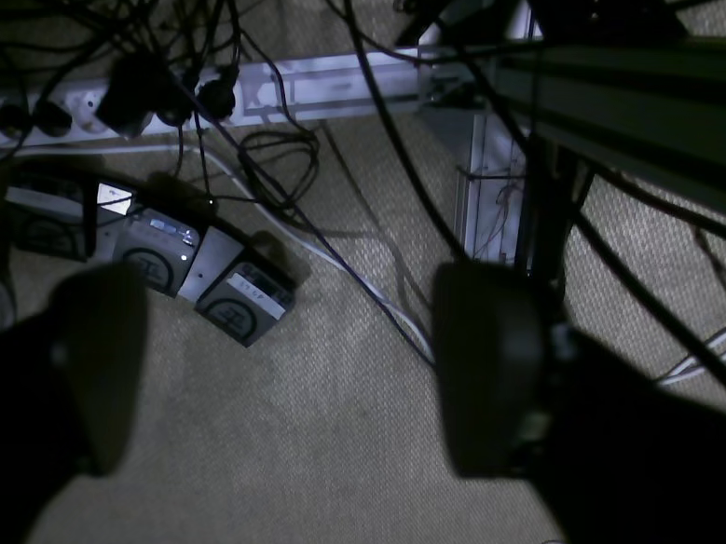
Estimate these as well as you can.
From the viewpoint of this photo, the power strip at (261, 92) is 0.483m away.
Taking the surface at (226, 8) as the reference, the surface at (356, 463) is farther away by 0.242m.
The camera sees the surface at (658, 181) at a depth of 0.250m.
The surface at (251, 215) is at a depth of 0.588m.
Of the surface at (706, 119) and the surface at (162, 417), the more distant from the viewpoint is the surface at (162, 417).
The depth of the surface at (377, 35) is 0.515m.
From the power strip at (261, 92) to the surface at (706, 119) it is 0.367m.
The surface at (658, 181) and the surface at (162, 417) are 0.671m apart.
